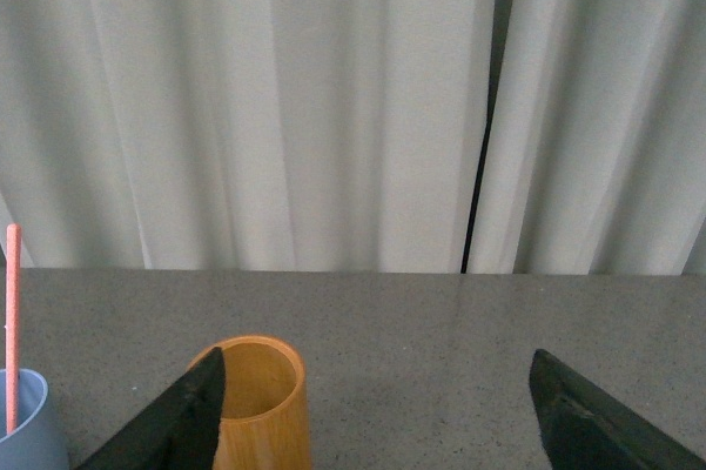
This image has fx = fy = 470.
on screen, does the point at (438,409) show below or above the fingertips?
below
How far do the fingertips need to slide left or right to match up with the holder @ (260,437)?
left: 50 mm
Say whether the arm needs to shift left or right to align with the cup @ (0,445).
left
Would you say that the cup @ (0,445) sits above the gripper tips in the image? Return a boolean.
false
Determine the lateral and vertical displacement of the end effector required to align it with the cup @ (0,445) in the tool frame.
left: 214 mm; down: 177 mm
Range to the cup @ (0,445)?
289 mm
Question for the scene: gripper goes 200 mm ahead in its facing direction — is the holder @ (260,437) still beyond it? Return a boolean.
false
